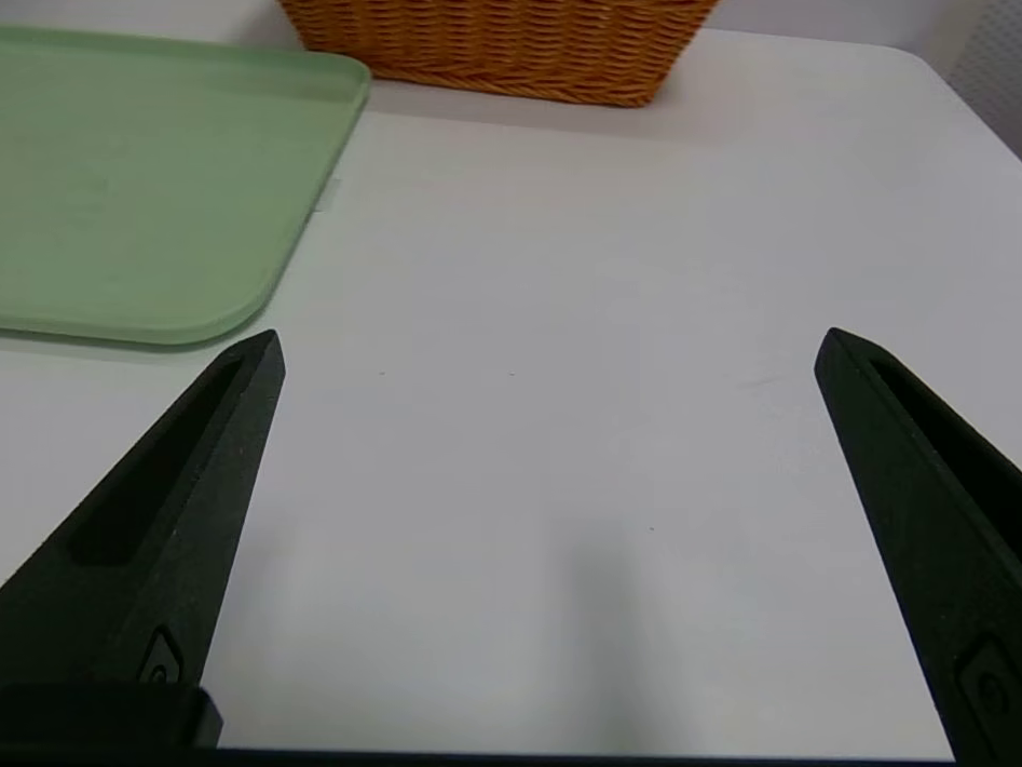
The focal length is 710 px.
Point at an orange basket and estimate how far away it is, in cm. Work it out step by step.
Position in the image: (555, 44)
Opposite edges: (307, 48), (683, 48)
Apparent size = 683 − 307 = 376 px
True size ≈ 23.1 cm
Distance from the camera = focal length × true size / apparent size = 710 × 23.1 / 376 = 43.6 cm
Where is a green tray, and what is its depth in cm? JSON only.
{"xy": [56, 182], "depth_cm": 33.5}
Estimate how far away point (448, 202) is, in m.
0.35
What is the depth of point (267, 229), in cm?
31.9
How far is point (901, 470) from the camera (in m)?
0.10
